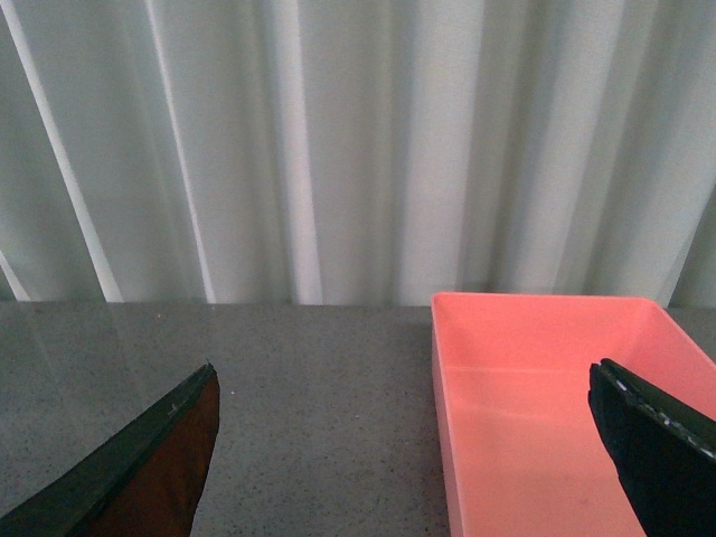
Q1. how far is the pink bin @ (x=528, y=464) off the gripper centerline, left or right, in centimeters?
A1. It's 15.3 centimeters right.

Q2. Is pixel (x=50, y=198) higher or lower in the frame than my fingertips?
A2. In the frame, pixel (x=50, y=198) appears higher than the fingertips.

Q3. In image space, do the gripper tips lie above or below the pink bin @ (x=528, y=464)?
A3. The gripper tips appear above the pink bin @ (x=528, y=464) in the camera image.

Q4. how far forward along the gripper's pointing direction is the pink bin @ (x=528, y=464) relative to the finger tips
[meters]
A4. Roughly 0.198 meters ahead of the tips.

